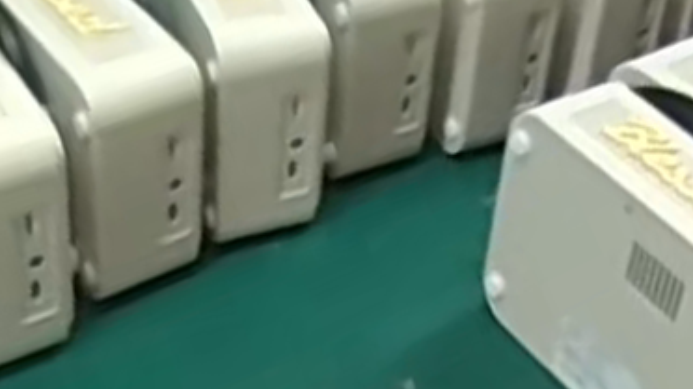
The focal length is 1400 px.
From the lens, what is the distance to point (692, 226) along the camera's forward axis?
0.432 meters

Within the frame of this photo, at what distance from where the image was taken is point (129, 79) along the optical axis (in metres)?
0.484

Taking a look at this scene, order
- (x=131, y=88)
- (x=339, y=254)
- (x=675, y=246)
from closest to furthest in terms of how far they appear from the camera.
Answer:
1. (x=675, y=246)
2. (x=131, y=88)
3. (x=339, y=254)

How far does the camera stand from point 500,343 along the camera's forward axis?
1.723 feet

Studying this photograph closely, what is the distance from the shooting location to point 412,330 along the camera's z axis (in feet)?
1.739

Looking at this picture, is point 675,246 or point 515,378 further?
point 515,378

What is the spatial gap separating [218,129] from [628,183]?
15.3 centimetres

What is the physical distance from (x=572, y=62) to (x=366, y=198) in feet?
0.350

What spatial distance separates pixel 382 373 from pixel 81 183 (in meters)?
0.126

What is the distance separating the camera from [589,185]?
1.511 ft

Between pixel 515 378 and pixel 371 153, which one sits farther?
pixel 371 153

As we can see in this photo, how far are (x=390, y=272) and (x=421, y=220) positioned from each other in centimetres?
3.4

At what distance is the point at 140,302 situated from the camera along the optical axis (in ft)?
1.722

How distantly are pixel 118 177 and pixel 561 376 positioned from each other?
17.3cm

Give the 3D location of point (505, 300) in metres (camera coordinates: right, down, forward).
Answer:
(0.060, 0.040, 0.526)

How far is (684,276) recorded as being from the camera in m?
0.435

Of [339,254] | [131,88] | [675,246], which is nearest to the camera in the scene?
[675,246]

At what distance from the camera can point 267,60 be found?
1.665ft

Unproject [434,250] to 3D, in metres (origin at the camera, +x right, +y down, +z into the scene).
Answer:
(0.036, 0.022, 0.563)

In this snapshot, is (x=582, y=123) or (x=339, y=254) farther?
(x=339, y=254)

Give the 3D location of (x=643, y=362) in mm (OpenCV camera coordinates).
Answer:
(100, 56, 468)

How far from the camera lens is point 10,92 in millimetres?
463

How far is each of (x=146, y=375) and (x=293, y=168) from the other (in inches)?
3.75
